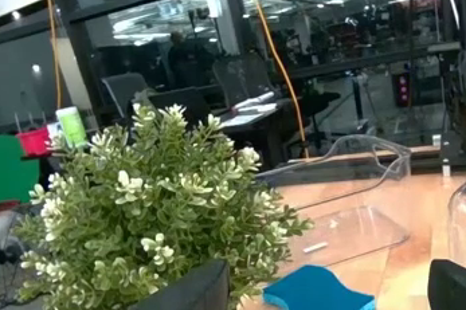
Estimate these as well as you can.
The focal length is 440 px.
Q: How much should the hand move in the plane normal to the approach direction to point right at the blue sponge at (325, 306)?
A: 2.0 cm right; 17.8 cm down.
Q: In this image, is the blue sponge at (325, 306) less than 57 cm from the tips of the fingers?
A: Yes.
